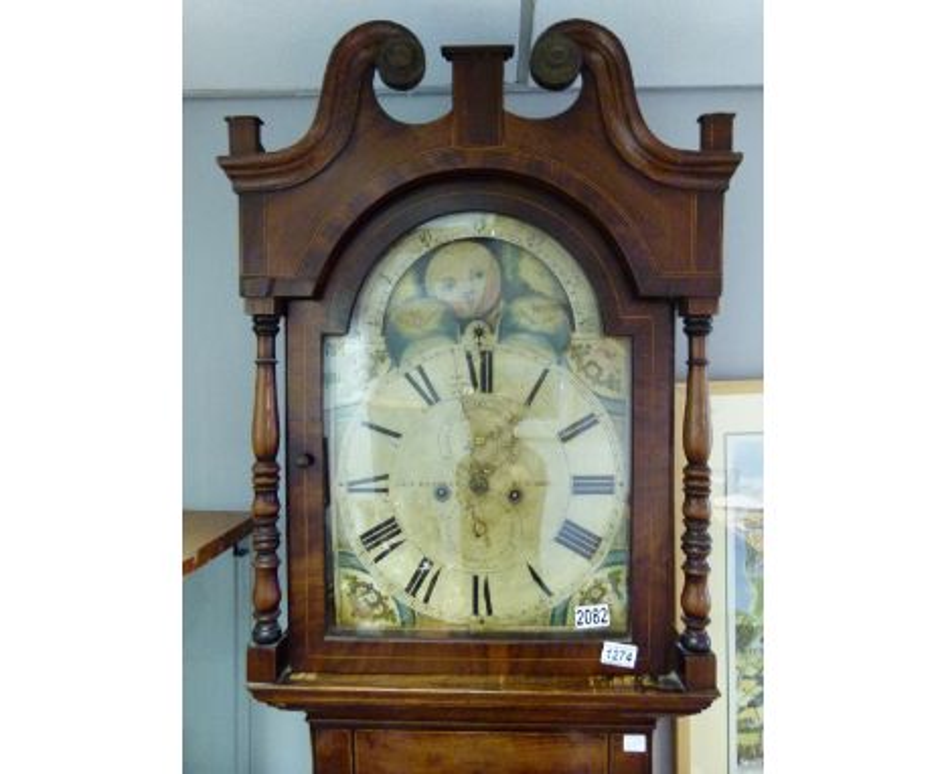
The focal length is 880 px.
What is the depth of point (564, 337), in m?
1.014
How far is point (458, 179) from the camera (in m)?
0.998
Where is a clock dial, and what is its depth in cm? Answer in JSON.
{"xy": [477, 436], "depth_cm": 101.4}
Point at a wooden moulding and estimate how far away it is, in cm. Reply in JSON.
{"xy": [481, 702], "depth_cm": 96.1}
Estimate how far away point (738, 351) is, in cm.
124.1
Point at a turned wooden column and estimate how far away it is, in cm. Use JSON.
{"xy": [697, 489], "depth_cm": 97.5}
